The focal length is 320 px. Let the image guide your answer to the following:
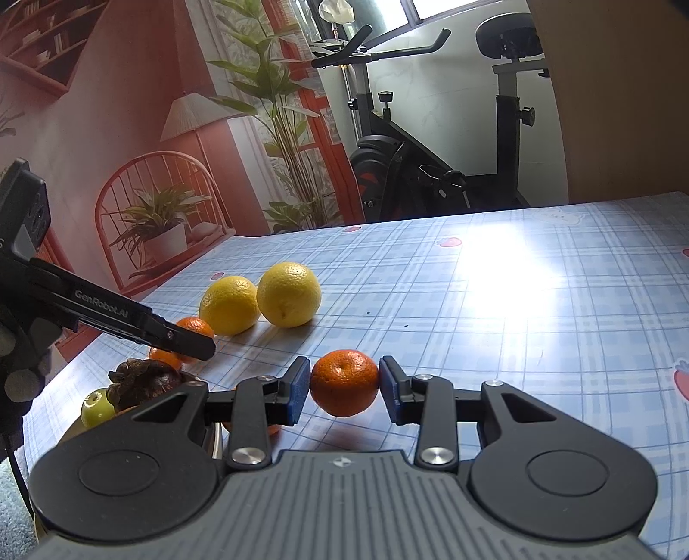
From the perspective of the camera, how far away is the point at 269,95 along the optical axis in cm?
95.4

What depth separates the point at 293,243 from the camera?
1.669 feet

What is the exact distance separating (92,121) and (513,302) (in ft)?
3.59

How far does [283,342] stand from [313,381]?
0.14 meters

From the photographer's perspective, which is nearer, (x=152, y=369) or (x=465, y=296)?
(x=152, y=369)

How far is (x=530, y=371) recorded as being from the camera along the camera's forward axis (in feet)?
0.53

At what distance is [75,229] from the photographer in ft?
2.35

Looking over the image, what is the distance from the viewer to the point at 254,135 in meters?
0.97

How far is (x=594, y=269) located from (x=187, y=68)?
3.682 ft

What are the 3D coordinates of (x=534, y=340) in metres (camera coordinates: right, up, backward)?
(0.125, -0.035, -0.180)

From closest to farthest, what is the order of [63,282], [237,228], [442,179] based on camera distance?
[63,282]
[442,179]
[237,228]

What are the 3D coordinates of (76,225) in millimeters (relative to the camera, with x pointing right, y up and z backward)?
(-782, 180, -716)

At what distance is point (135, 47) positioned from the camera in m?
0.65

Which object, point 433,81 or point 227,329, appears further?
point 433,81

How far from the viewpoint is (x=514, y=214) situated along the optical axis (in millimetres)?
348

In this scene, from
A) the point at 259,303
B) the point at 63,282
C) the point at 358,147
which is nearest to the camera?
the point at 63,282

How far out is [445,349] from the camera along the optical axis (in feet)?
0.68

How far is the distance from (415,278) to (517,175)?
717 millimetres

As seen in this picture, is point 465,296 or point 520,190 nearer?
point 465,296

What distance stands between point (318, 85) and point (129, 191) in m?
0.75

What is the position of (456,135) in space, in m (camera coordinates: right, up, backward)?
(0.473, 0.615, -1.160)

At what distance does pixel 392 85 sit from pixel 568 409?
1482 millimetres

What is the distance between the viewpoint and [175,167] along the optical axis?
85.5cm
